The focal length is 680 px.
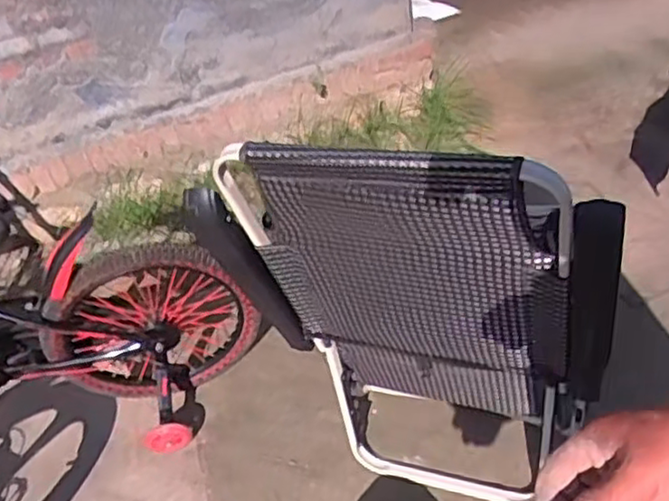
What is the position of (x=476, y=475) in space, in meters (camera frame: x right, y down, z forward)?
(0.321, 0.506, 1.526)

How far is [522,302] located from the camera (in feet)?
3.31

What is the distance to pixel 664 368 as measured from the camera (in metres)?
1.62

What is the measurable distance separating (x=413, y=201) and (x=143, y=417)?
111.0 cm

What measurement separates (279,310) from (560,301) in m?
0.52

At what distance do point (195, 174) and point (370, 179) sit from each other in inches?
71.93

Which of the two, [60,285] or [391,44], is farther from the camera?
[391,44]

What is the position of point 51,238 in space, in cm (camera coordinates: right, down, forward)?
(-102.1, -4.3, 253.2)

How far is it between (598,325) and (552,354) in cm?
11.4

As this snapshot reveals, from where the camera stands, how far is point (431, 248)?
0.98 metres

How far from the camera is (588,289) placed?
0.93 metres

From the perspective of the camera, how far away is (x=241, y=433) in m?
1.67

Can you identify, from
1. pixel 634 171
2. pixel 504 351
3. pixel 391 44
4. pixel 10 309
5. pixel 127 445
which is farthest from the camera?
pixel 391 44

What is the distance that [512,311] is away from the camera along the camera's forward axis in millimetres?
1037

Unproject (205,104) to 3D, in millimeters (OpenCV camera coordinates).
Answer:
(-466, -533, 2514)

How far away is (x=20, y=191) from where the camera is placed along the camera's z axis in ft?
7.99

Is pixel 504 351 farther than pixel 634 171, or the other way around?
pixel 634 171

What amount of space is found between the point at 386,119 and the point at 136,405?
1.47 m

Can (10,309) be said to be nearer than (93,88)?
Yes

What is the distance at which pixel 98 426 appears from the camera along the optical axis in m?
1.81

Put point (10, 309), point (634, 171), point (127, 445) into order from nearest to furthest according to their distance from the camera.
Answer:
point (10, 309)
point (127, 445)
point (634, 171)

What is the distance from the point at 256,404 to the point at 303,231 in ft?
2.64

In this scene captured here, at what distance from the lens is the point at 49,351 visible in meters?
1.57
